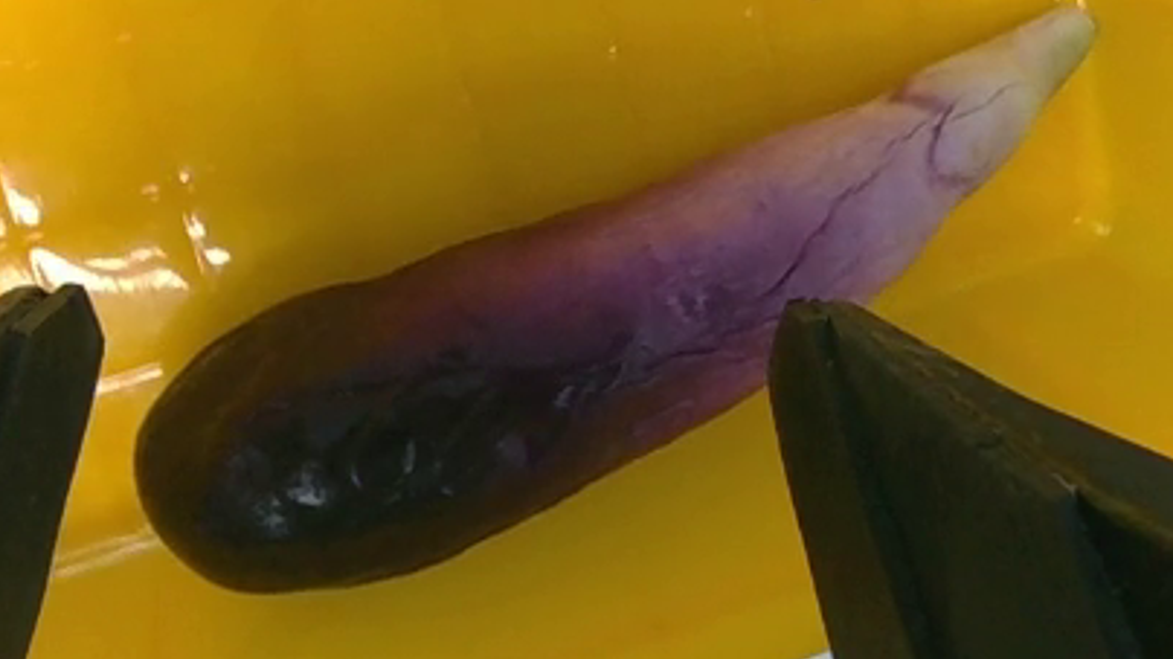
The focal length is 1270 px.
Sanity check: how long is the dark purple eggplant really? 13.2 cm.
How broad is the dark purple eggplant? 3.7 cm.
distance camera the dark purple eggplant 18.2 cm.
